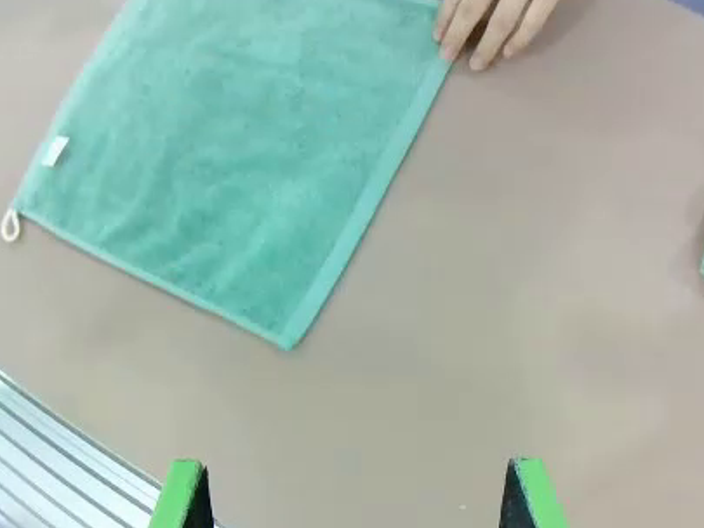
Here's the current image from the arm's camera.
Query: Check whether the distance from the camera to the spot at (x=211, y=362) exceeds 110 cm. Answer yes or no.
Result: no
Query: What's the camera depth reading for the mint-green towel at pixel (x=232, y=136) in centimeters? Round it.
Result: 54
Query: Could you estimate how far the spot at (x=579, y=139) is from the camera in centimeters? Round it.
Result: 50
